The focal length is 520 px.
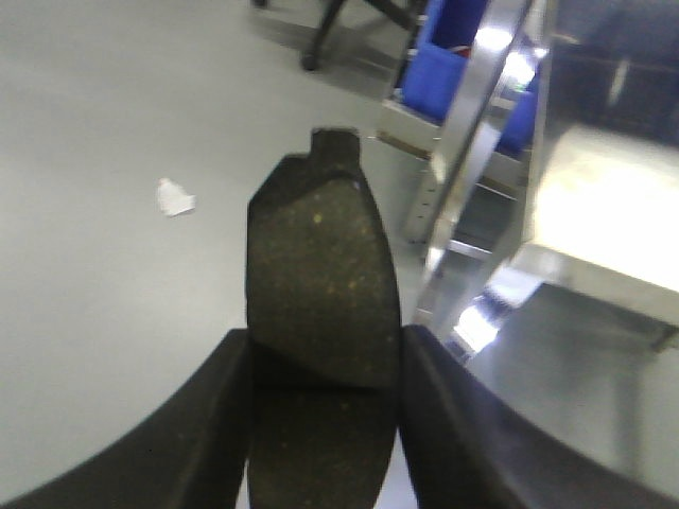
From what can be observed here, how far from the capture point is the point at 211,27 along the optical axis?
174.3 centimetres

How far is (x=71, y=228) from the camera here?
1.240 m

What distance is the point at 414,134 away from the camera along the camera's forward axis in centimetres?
108.0

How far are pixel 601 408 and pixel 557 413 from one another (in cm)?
10.5

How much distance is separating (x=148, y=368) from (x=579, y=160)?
0.930 metres

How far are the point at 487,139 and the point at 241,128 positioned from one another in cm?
78.5

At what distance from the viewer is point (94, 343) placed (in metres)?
1.094

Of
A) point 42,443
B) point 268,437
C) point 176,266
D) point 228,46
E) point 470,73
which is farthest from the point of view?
point 228,46

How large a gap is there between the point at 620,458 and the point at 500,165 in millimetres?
670

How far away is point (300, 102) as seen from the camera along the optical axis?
1581mm

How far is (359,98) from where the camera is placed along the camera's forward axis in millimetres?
1618

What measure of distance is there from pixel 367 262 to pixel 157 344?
3.573 feet

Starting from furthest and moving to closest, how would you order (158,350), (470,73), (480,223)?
(480,223)
(158,350)
(470,73)

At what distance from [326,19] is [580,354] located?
1208 mm

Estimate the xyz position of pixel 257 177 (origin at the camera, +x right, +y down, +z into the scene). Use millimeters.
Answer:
(-186, -145, 1395)

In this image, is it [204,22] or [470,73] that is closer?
[470,73]

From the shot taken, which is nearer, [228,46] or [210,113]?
[210,113]

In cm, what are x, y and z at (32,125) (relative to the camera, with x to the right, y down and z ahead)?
(-78.6, -28.4, 140.6)

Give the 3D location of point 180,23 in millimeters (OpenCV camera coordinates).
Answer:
(-481, -687, 1733)

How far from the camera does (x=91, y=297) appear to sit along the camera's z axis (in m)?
1.149

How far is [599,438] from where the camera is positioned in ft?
3.704

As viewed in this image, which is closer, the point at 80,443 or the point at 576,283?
the point at 576,283

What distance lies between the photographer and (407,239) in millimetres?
1306
